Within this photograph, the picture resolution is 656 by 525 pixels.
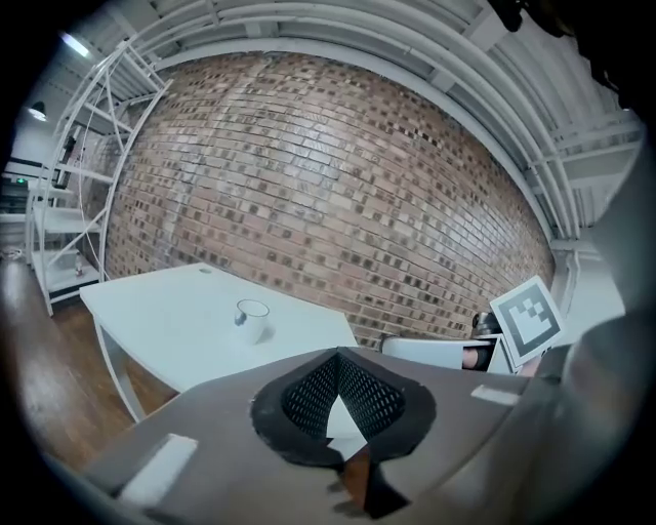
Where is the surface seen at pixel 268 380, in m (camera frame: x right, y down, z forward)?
(-0.033, 0.061, 0.065)

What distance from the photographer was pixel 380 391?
62mm

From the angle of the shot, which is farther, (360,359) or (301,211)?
(301,211)

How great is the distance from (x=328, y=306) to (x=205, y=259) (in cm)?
70.0

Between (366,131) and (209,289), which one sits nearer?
(209,289)

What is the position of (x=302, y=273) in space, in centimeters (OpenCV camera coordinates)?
(-14.1, 4.7, 74.8)

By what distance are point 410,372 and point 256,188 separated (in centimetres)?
85.3

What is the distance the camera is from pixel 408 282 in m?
0.813

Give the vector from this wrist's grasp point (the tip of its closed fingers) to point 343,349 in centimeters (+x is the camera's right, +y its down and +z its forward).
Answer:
(0.1, 0.9, -0.5)

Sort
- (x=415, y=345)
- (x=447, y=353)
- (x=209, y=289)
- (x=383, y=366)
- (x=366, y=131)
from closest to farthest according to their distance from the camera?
(x=383, y=366), (x=447, y=353), (x=415, y=345), (x=209, y=289), (x=366, y=131)

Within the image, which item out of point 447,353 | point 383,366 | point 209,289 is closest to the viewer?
point 383,366

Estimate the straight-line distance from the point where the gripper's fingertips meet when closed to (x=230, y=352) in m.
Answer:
0.319

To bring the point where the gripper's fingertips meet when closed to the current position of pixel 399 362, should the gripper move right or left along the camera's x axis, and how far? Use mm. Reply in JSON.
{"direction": "right", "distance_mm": 35}

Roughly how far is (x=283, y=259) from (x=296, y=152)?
0.554 m

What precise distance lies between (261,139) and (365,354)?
0.982 m

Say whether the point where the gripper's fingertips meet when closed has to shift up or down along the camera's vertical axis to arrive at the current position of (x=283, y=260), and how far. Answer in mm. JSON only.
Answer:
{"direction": "up", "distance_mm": 67}

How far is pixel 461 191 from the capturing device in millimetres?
791

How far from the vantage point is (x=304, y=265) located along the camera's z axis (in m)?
0.744

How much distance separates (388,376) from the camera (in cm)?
6.6

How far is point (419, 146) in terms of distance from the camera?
0.731 m

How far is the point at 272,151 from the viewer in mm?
659

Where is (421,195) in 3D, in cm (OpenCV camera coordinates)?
(51.3, -39.1, 76.5)

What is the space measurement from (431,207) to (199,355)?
113.0 centimetres

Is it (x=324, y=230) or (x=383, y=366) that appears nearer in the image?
(x=383, y=366)

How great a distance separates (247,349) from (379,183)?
87.9 cm

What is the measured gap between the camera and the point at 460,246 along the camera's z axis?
32.67 inches

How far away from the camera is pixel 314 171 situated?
0.696 metres
